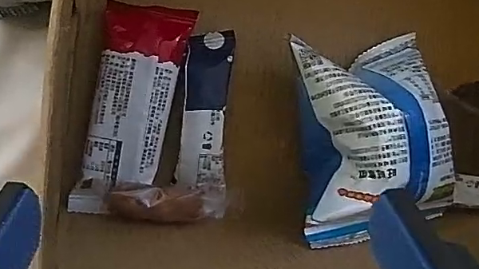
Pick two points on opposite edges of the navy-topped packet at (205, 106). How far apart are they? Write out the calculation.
Actual size ≈ 7.7 cm
Endpoints: (199, 190), (211, 32)
Size in pixels = sqrt((211 - 199)^2 + (190 - 32)^2) = 158 px
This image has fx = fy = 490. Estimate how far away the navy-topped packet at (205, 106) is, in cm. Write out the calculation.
Depth = focal length * actual size / size in pixels = 490 * 7.7 / 158 = 23.9 cm
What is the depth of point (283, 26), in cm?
25.8
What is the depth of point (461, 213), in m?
0.246
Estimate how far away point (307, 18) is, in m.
0.261
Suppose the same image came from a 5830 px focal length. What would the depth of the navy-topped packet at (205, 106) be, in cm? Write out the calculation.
Depth = focal length * actual size / size in pixels = 5830 * 7.7 / 158 = 284.1 cm
